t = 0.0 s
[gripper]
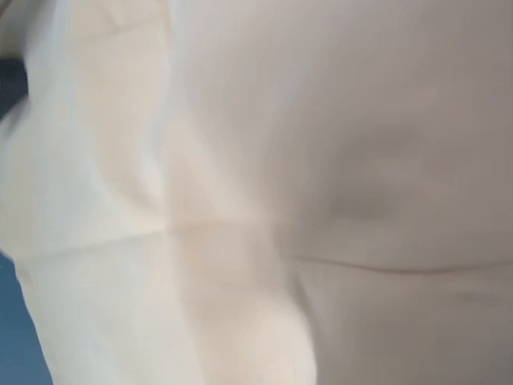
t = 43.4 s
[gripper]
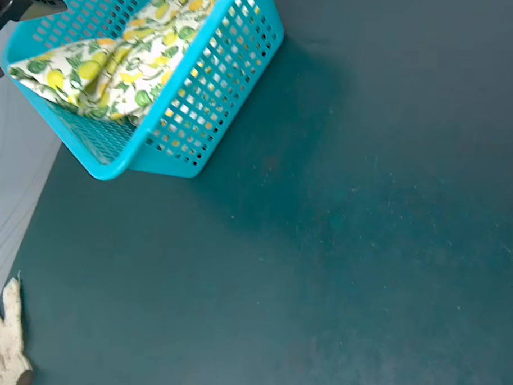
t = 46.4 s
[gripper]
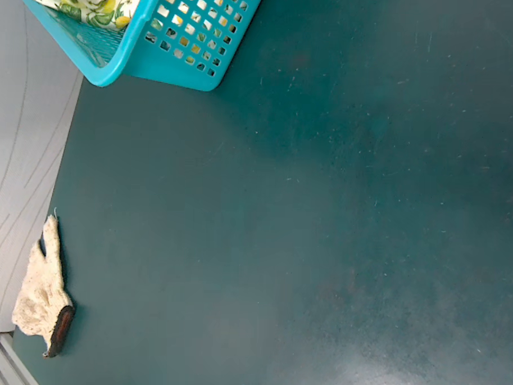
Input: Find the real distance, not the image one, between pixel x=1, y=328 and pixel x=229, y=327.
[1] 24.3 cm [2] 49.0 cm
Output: 2
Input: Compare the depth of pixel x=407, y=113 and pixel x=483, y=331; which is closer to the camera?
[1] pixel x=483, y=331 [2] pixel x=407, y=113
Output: 1
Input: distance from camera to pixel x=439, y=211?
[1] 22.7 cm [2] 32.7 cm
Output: 1
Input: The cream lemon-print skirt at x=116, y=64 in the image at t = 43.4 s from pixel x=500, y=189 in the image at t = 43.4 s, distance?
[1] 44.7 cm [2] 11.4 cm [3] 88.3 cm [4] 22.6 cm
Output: 1
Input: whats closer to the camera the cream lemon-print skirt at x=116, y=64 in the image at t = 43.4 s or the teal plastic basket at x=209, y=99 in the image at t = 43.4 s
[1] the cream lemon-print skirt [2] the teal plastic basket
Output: 2
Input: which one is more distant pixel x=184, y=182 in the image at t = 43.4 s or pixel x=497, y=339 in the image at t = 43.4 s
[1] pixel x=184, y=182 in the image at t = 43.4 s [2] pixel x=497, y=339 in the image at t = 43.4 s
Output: 1
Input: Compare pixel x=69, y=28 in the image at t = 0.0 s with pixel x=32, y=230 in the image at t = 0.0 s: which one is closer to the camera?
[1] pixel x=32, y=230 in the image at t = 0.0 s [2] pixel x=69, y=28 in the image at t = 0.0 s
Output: 2
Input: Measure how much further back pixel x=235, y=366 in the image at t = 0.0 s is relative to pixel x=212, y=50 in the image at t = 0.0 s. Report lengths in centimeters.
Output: 2.5 cm
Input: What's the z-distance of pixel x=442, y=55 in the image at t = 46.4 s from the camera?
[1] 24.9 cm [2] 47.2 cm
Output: 1
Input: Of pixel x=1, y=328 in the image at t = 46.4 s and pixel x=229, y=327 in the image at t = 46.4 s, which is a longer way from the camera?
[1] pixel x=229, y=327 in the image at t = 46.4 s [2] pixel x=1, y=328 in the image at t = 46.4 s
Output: 2
